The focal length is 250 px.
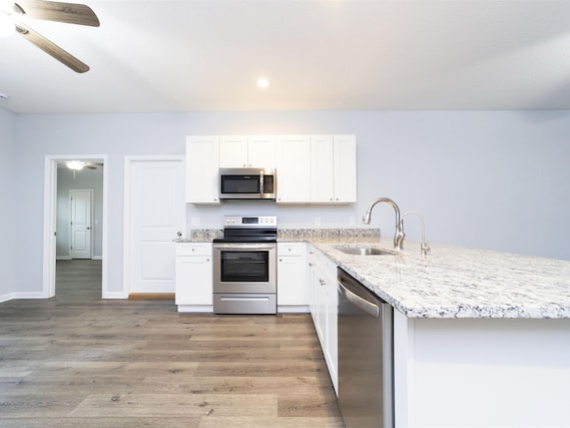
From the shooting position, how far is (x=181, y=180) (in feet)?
12.3

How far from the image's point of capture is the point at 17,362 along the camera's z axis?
1964 mm

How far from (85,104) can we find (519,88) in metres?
5.49

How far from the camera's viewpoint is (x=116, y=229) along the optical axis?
3595 mm

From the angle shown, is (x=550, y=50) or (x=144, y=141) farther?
(x=144, y=141)

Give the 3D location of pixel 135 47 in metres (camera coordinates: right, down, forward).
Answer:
(-1.34, -1.49, 2.23)

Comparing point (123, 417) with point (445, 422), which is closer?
point (445, 422)

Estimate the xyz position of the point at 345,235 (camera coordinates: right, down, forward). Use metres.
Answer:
(0.84, 0.29, 3.58)

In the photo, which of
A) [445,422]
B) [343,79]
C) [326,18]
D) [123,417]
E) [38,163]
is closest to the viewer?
[445,422]

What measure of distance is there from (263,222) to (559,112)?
4.49 metres

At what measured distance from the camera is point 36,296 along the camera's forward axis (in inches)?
139

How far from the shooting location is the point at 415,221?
3667 mm

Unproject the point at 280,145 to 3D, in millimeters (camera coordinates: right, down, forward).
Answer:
(-58, -895, 3332)

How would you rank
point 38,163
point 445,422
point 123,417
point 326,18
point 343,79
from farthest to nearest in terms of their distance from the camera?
point 38,163 > point 343,79 > point 326,18 > point 123,417 > point 445,422

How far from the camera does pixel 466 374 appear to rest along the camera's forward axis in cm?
71

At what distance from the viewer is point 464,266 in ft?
4.16

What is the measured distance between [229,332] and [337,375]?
4.54ft

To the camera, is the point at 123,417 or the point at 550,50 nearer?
the point at 123,417

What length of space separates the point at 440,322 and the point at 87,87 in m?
3.95

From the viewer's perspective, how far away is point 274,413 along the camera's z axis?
4.95 ft

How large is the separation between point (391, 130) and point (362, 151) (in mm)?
523

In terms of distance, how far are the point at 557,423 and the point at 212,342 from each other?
7.39 ft

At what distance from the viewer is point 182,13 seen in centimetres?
187
